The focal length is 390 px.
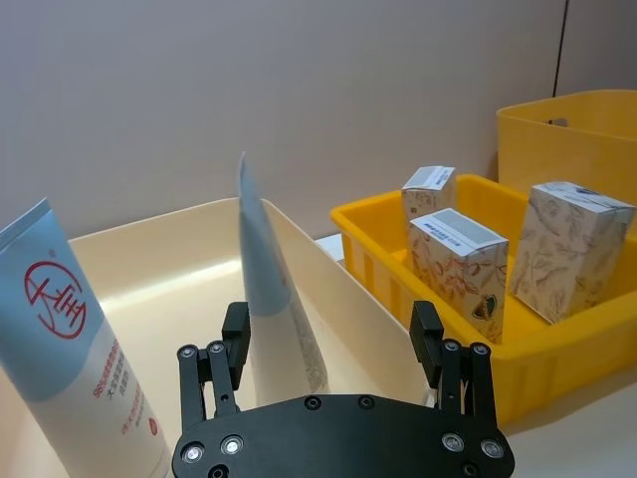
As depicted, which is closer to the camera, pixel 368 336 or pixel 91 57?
pixel 368 336

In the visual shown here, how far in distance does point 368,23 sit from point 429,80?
0.10 metres

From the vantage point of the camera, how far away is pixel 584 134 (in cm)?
38.2

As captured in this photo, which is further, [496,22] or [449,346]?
[496,22]

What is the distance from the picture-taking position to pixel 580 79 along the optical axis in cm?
55.9

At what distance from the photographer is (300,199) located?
476 millimetres

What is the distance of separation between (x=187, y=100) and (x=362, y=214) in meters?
0.21

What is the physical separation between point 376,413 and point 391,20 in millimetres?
424

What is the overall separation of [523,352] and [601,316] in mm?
58

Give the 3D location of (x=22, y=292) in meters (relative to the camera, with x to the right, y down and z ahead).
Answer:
(-0.120, 0.021, 0.157)

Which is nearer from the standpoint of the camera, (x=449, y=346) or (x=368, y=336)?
(x=449, y=346)

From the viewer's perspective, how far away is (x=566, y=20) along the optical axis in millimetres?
510

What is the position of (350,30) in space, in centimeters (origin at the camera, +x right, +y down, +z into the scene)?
(3.5, -22.4, 41.5)

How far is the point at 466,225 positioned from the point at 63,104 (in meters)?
0.36

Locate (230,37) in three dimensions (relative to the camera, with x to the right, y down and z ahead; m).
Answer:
(-0.085, -0.197, 0.377)

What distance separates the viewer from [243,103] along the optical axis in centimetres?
40.7

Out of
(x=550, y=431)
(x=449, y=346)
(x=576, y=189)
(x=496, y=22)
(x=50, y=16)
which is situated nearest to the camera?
(x=449, y=346)

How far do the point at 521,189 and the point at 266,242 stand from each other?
1.409 ft

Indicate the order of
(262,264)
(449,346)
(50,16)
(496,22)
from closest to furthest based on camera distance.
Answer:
(449,346) < (262,264) < (50,16) < (496,22)

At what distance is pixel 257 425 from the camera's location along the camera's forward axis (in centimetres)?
12.8

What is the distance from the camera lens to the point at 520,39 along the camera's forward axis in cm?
49.6

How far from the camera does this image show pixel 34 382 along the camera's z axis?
15.8 centimetres

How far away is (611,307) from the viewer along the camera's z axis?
0.740ft
